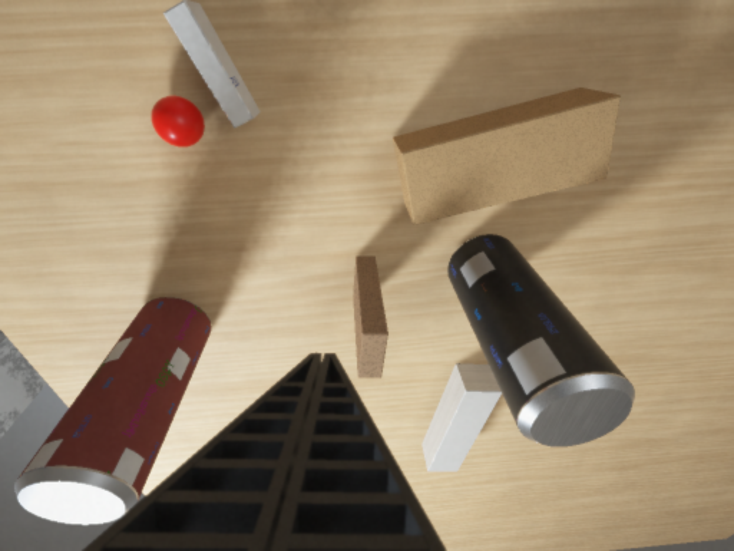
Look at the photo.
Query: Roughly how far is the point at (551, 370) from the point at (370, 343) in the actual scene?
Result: approximately 8.9cm
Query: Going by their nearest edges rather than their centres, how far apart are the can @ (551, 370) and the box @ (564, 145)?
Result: approximately 3.7cm
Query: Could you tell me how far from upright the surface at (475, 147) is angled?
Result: approximately 90°
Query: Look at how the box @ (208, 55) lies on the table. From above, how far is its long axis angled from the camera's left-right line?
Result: approximately 67°
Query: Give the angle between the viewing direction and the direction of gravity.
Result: approximately 35°
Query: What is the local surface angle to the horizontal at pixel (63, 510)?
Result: approximately 0°
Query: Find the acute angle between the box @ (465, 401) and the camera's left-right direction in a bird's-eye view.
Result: approximately 82°
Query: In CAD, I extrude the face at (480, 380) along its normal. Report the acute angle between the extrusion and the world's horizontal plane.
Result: approximately 0°
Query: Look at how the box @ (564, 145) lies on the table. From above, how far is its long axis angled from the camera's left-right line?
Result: approximately 13°
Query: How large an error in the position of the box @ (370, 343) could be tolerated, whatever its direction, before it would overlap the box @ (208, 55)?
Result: approximately 11.1cm
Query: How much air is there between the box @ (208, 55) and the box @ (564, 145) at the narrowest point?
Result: approximately 7.8cm
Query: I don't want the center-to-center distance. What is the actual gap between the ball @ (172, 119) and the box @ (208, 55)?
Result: approximately 1.5cm
